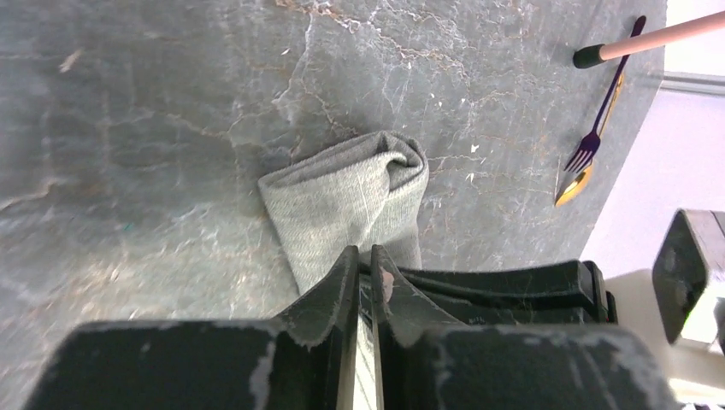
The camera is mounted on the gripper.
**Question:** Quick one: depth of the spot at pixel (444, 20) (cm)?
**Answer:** 20.8 centimetres

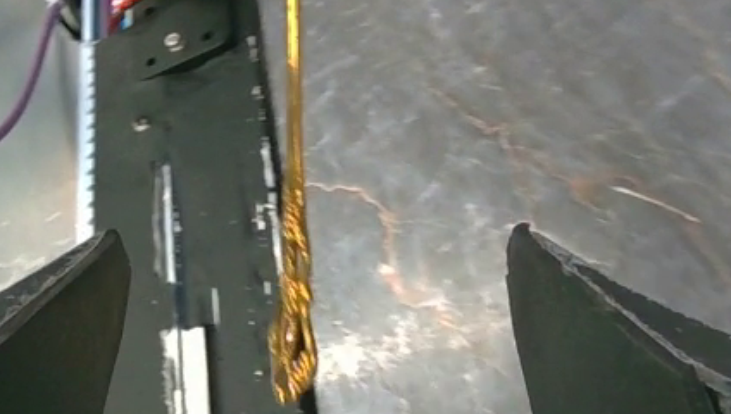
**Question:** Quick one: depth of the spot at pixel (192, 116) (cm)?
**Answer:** 41.7 centimetres

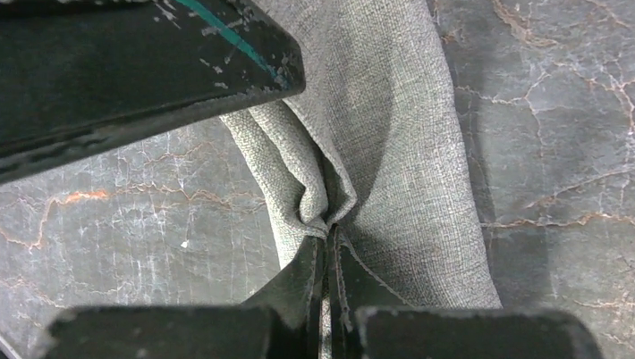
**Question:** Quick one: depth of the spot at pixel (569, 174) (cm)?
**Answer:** 11.8 centimetres

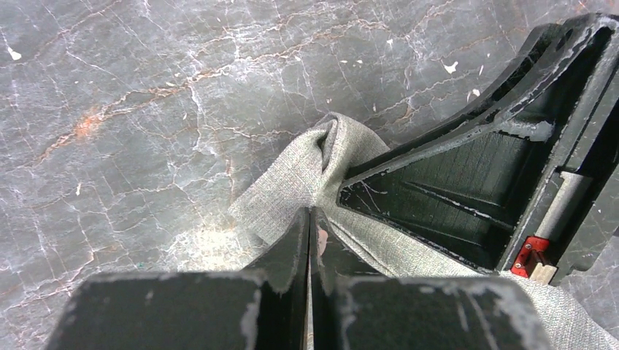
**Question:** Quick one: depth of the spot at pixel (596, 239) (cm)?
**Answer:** 11.1 centimetres

